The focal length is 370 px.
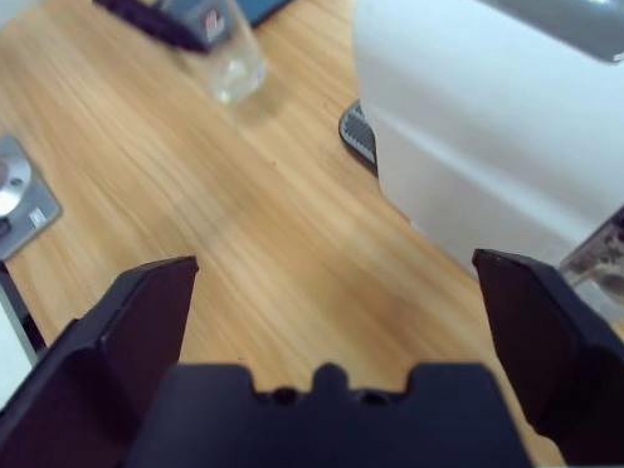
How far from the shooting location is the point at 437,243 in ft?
1.205

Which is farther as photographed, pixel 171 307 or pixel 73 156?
pixel 73 156

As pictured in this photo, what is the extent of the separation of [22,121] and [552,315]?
723 millimetres

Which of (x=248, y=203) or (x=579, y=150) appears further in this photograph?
(x=248, y=203)

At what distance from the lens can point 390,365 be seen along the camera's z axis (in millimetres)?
332

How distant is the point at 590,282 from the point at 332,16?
469mm

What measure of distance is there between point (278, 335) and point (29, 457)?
0.316 metres

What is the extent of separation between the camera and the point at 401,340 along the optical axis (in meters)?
0.339

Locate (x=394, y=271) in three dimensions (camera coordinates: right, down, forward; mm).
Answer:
(83, 37, 370)

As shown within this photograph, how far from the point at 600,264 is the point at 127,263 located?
0.447 m

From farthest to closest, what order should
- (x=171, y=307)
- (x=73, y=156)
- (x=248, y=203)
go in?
(x=73, y=156), (x=248, y=203), (x=171, y=307)

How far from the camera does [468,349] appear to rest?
0.324m

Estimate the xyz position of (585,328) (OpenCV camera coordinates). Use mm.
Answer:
(57, 19, 73)

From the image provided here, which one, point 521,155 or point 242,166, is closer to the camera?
point 521,155

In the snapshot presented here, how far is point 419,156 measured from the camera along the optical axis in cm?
28.4

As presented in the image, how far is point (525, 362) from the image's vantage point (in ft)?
0.292

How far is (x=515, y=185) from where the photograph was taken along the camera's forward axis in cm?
22.1

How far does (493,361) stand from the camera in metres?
0.315

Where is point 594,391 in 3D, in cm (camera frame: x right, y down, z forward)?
(5.7, 3.2, 7.0)

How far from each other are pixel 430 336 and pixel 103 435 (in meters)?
0.306

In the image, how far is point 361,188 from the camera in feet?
1.371

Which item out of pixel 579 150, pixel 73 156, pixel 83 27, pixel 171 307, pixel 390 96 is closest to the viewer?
pixel 171 307
